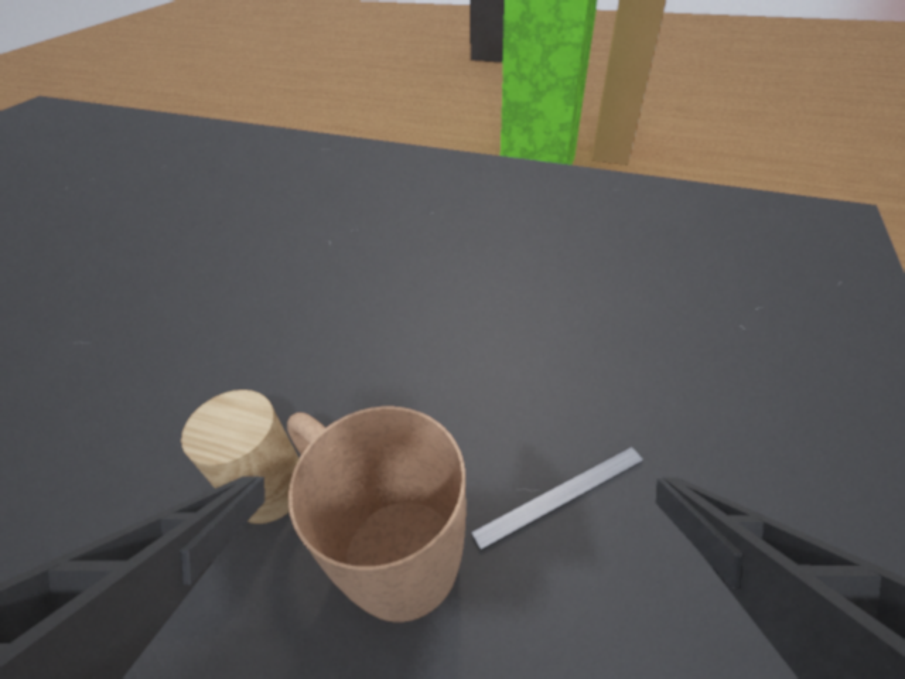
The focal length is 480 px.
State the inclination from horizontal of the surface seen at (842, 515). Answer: Around 0°
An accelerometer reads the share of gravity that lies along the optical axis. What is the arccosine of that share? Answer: Around 44°
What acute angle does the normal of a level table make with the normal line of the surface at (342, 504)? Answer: Around 86°
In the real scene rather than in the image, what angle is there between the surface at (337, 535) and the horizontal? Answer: Around 84°
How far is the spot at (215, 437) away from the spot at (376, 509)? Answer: Around 95 millimetres
